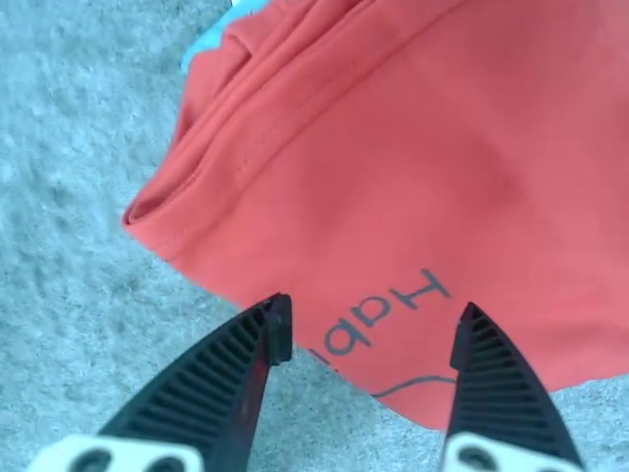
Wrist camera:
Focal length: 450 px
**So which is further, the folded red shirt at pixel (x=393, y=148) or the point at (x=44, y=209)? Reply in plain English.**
As for the folded red shirt at pixel (x=393, y=148) and the point at (x=44, y=209), the farther away is the point at (x=44, y=209).

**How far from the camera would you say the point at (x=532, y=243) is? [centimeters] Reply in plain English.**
The point at (x=532, y=243) sits 15.1 centimeters from the camera.

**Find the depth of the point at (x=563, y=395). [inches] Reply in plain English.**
Seen from the camera, the point at (x=563, y=395) lies at a depth of 9.8 inches.

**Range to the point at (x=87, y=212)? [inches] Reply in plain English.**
The point at (x=87, y=212) appears at a camera distance of 8.5 inches.

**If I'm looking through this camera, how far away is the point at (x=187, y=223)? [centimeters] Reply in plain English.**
Looking through the camera, the point at (x=187, y=223) is about 13.3 centimeters away.

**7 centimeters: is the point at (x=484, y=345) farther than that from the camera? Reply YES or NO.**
YES

